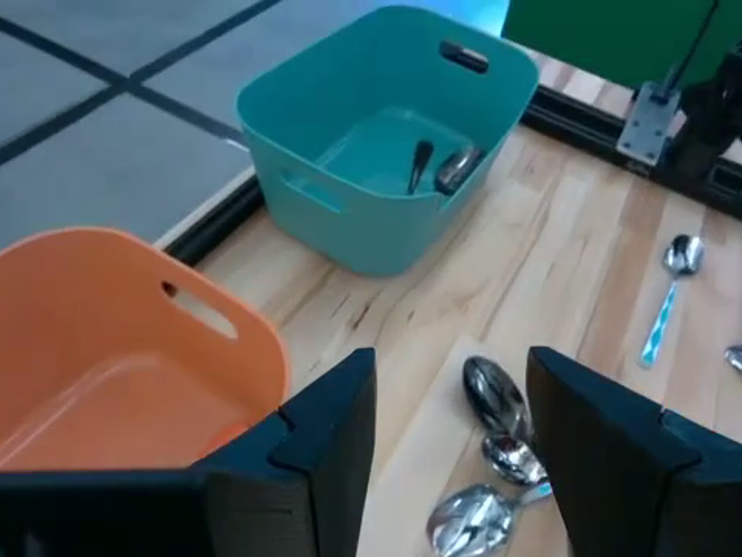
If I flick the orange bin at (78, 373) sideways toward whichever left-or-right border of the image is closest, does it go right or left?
Left
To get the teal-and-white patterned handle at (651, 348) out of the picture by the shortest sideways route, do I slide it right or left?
Right
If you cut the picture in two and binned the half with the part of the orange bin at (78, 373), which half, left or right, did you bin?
Left
